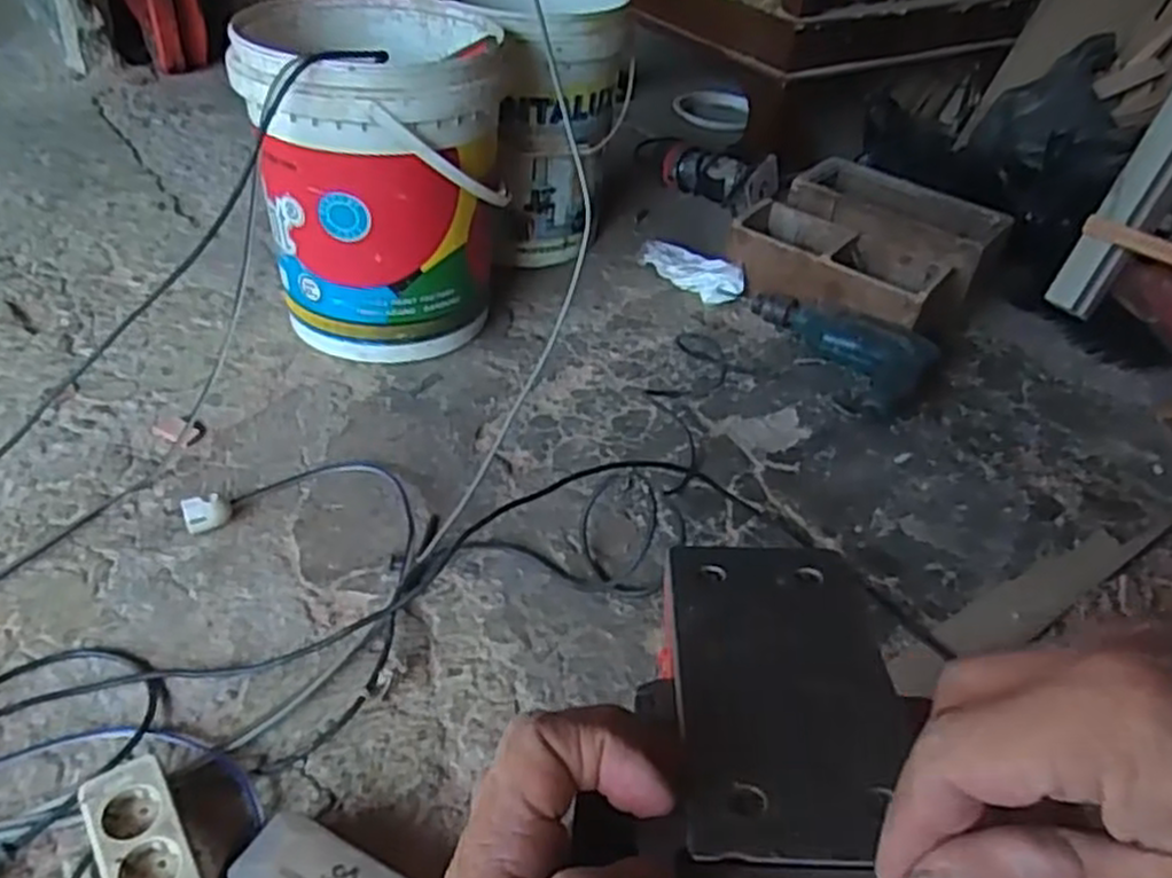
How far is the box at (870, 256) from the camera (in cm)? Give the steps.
Edge pixels: (731, 224), (987, 281)
Physical size ~ 39.0 cm
Size in the image = sqrt((987 - 731)**2 + (281 - 224)**2) = 262 px
Focal length ~ 870 px
Depth = focal length * physical size / size in the image = 870 * 39.0 / 262 = 129.5 cm
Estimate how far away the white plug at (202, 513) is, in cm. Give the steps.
Edge pixels: (183, 518), (231, 506)
Physical size ~ 5.1 cm
Size in the image = sqrt((231 - 183)**2 + (518 - 506)**2) = 49 px
Depth = focal length * physical size / size in the image = 870 * 5.1 / 49 = 90.6 cm
